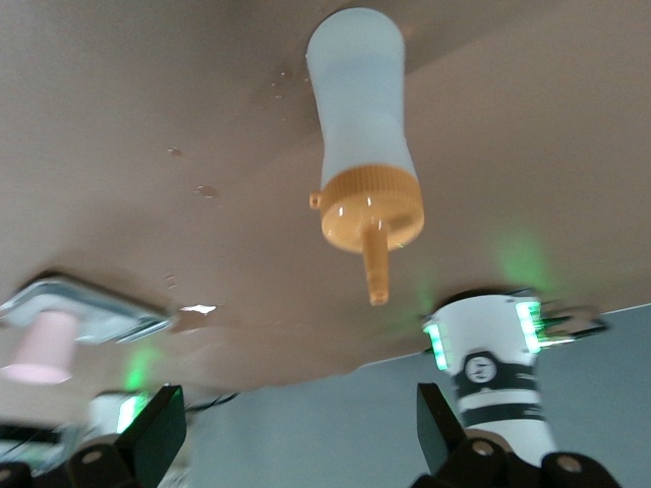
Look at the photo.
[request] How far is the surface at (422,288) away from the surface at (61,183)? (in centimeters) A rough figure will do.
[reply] Roughly 49 centimeters in a straight line.
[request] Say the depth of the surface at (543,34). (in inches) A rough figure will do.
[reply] It's 11 inches away.
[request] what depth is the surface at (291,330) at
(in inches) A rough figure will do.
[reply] 29 inches, roughly.
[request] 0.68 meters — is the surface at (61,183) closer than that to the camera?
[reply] Yes.
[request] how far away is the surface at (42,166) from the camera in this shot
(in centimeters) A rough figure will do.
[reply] Somewhere near 38 centimeters.
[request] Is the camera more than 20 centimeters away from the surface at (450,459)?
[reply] No.
